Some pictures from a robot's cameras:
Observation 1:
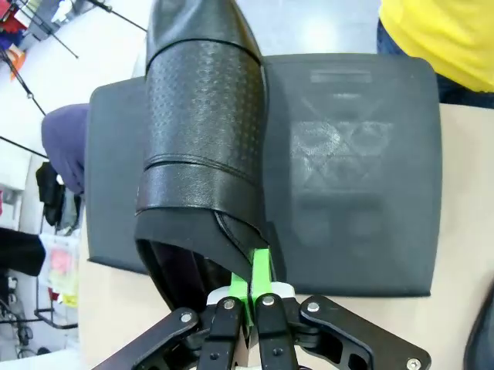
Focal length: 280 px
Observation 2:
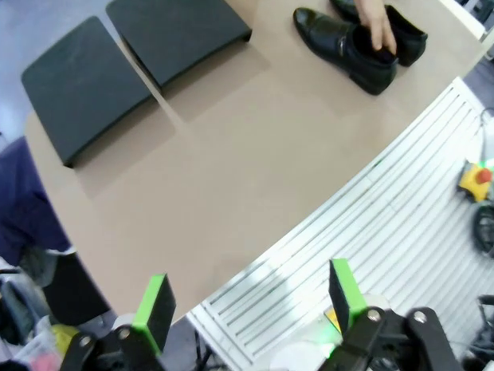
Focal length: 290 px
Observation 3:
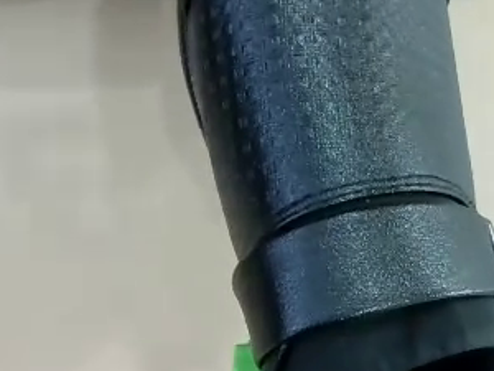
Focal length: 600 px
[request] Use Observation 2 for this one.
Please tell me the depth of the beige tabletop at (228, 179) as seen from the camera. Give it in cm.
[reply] Around 52.0 centimeters.
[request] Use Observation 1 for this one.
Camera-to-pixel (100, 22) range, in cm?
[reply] Around 217.5 centimeters.
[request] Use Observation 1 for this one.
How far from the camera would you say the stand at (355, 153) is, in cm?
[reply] Around 26.1 centimeters.
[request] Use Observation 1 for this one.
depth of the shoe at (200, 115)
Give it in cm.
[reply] Around 12.7 centimeters.
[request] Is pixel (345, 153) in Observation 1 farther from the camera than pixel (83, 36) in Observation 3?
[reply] No.
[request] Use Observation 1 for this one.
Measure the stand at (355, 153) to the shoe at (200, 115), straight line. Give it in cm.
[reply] Around 18.4 centimeters.
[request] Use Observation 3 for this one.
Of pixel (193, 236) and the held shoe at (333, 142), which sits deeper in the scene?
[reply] Pixel (193, 236).
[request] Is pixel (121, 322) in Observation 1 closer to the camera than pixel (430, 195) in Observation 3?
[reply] No.
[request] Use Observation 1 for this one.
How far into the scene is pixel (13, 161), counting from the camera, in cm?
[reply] Around 183.5 centimeters.
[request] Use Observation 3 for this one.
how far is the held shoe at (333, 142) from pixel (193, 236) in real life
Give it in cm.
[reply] Around 30.6 centimeters.
